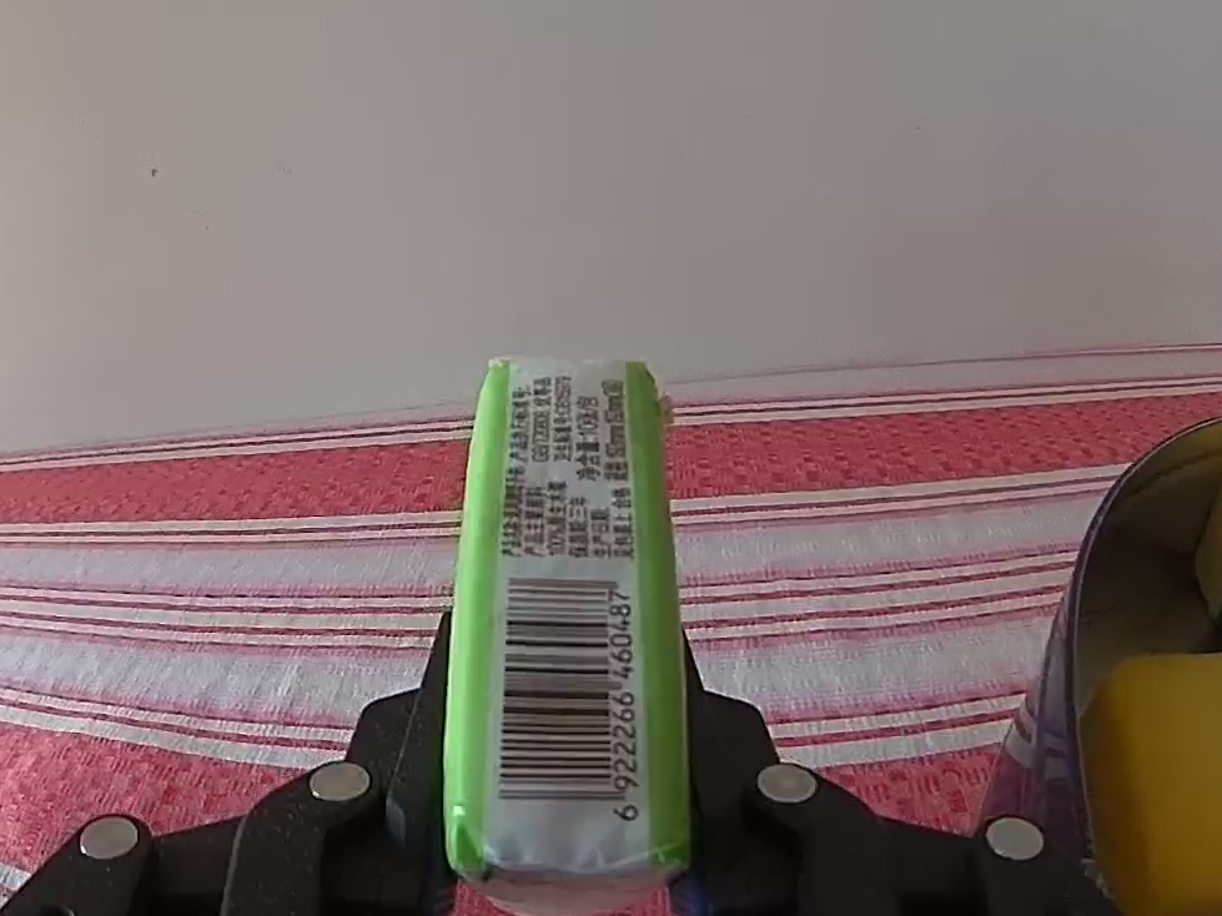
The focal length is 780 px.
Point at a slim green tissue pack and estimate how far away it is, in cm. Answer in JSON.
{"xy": [566, 615], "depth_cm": 8.3}
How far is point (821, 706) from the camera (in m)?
0.190
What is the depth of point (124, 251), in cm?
35.6
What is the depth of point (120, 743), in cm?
19.9
